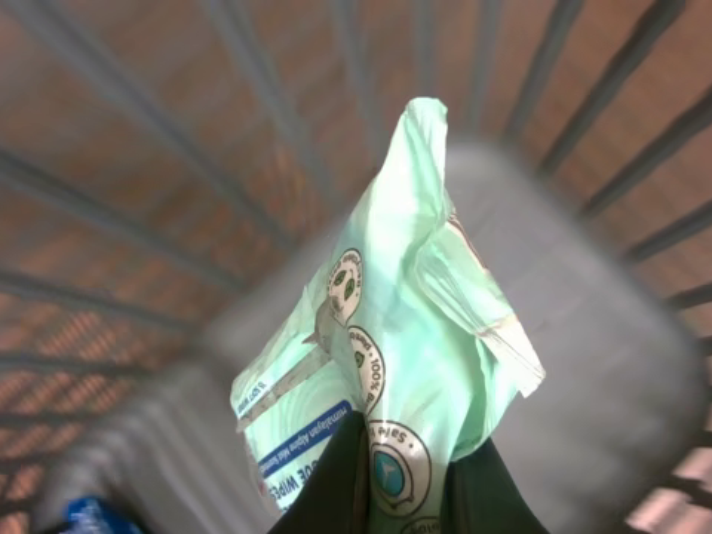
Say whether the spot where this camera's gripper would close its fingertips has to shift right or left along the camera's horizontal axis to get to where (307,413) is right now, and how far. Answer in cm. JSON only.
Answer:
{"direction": "left", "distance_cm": 1.8}

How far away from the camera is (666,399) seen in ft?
0.820

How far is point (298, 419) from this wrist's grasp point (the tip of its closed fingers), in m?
0.020

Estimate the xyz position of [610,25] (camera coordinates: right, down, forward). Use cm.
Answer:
(9.9, -9.4, 17.8)

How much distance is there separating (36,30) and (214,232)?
0.121 meters

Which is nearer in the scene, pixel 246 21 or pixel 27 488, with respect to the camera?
pixel 246 21

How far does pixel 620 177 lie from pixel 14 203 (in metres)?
0.247

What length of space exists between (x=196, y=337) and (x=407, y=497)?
0.804 feet

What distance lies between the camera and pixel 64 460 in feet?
0.947

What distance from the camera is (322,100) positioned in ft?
0.682

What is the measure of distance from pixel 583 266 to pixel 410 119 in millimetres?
220

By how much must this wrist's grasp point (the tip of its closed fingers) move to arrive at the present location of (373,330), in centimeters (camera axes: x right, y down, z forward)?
(-0.5, -2.4, -1.4)

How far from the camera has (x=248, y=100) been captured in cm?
18.3

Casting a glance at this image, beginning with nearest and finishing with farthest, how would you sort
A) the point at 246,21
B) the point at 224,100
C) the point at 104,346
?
the point at 246,21
the point at 224,100
the point at 104,346

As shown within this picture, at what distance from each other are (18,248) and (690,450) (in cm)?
30.9

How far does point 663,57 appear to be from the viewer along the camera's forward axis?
0.546ft

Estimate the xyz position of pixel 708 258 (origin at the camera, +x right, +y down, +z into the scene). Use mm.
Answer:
(164, -4, 208)

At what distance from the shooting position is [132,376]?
28.9 centimetres

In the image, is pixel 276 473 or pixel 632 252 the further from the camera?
pixel 632 252

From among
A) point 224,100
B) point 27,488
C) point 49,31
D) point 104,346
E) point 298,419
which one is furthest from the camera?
point 27,488

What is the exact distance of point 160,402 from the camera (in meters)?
0.294

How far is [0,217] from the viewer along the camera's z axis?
0.522 ft

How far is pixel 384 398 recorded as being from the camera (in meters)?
0.075

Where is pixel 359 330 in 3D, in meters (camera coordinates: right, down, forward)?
(0.001, 0.011, 0.084)

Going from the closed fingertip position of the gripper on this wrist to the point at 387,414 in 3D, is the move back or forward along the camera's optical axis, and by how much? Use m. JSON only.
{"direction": "back", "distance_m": 0.021}

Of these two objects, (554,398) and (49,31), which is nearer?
(49,31)

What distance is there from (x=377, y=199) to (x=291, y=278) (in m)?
0.210
